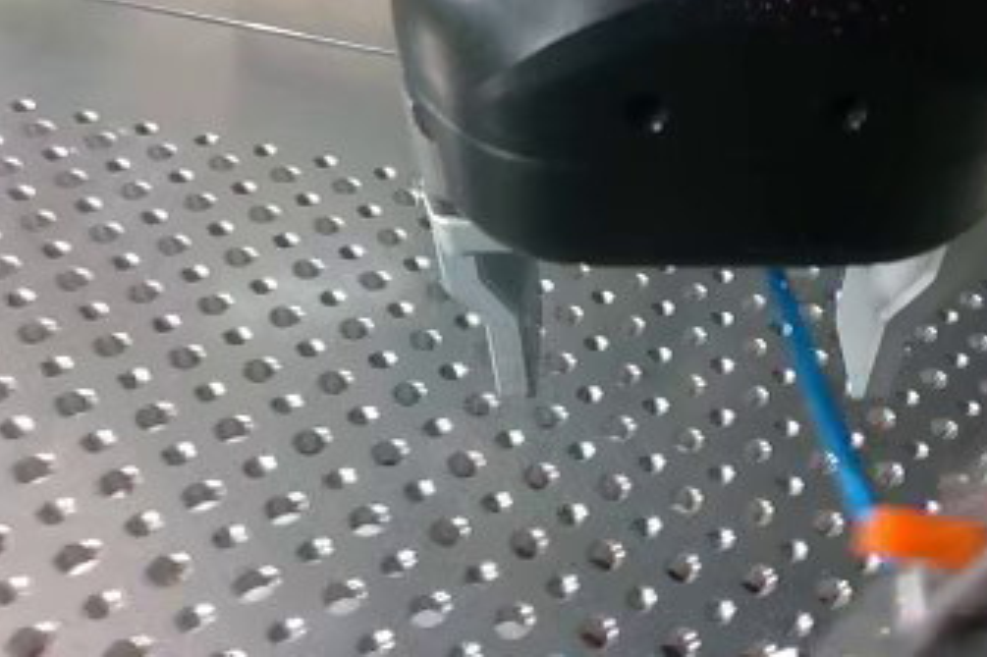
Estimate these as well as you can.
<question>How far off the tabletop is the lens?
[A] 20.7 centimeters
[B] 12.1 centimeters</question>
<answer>A</answer>
